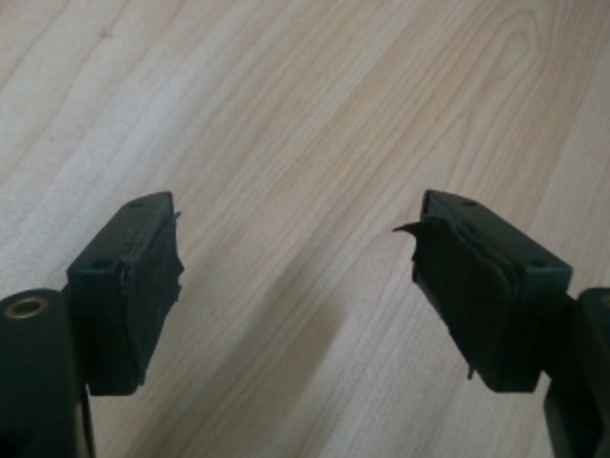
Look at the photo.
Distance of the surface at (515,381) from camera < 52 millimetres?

No

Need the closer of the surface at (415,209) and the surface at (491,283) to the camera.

surface at (491,283)

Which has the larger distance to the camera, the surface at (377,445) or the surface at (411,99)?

surface at (411,99)

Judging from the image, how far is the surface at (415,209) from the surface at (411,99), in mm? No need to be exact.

43

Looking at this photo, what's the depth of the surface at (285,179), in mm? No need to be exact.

136

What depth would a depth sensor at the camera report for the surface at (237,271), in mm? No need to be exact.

122

